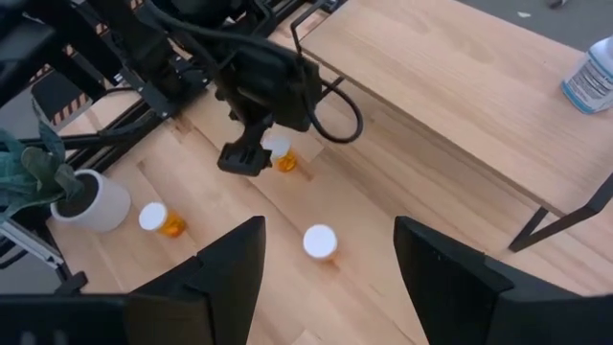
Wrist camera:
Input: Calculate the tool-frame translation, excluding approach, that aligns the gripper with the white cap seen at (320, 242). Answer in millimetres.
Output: Right 12 mm, down 176 mm.
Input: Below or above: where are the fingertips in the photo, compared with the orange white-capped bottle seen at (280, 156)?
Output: Below.
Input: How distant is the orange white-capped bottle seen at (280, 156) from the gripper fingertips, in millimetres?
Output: About 403 mm.
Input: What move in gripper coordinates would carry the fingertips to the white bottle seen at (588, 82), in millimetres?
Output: Right 286 mm, up 32 mm, forward 239 mm.
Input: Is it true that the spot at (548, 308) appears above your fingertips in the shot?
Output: No.
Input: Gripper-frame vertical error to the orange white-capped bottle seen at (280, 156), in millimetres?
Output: Down 95 mm.
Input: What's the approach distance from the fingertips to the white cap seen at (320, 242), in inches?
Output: About 10.3 in.
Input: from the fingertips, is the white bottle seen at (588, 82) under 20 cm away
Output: No.
